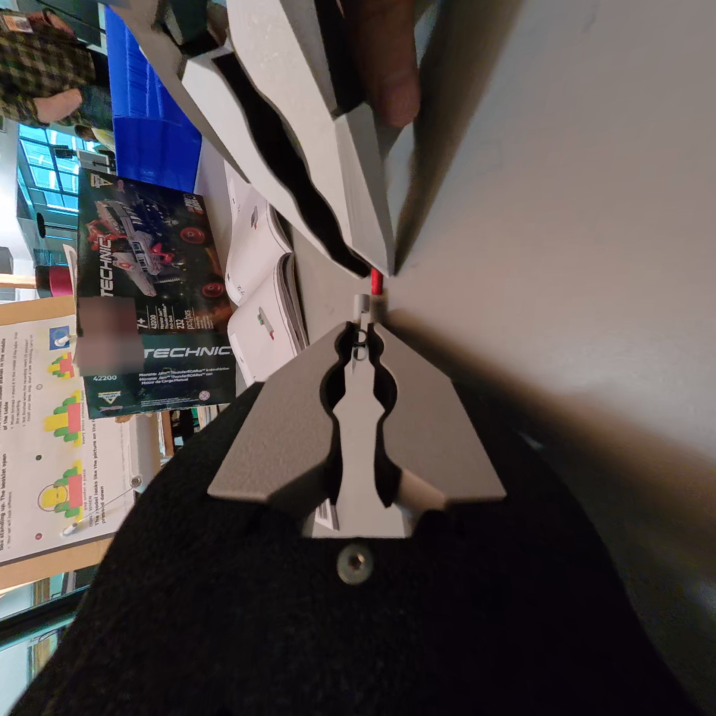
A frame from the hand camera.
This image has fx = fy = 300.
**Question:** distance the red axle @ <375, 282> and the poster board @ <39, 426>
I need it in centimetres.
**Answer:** It's about 47.0 cm.

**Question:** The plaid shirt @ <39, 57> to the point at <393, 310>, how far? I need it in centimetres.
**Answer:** About 304.1 cm apart.

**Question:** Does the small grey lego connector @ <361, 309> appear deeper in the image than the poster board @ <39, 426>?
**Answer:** no

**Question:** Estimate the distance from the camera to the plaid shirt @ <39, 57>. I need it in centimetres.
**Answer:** Maybe 176.7 cm.

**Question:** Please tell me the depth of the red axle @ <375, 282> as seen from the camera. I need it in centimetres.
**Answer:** Depth: 14.5 cm.

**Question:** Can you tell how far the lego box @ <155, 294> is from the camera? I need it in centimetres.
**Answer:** Maybe 33.0 cm.

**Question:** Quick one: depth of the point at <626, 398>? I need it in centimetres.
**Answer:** Depth: 7.7 cm.

